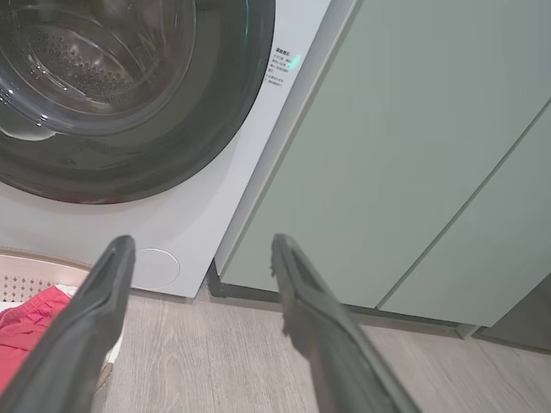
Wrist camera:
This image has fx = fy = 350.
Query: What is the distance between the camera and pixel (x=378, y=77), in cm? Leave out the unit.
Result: 55.5
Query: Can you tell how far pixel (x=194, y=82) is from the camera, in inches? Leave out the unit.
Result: 18.2
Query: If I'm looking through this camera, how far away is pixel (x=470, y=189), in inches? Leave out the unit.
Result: 29.4
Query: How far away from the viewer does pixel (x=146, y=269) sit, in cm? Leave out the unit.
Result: 65.6
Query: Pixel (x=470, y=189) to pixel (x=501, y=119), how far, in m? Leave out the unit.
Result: 0.143
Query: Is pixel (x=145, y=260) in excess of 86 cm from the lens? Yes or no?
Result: No
